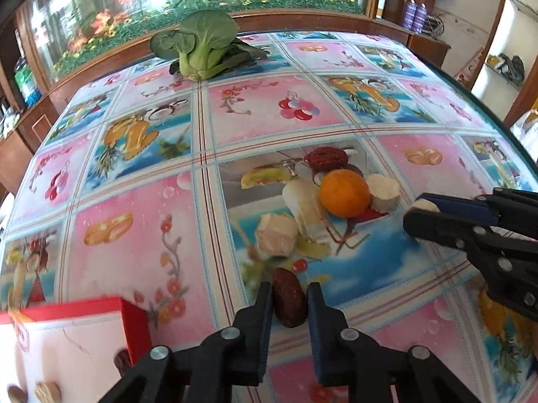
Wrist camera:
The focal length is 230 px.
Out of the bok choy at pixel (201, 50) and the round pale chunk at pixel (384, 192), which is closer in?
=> the round pale chunk
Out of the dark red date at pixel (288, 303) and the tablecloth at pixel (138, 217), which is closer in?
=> the dark red date
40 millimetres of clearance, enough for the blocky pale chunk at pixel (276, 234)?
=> yes
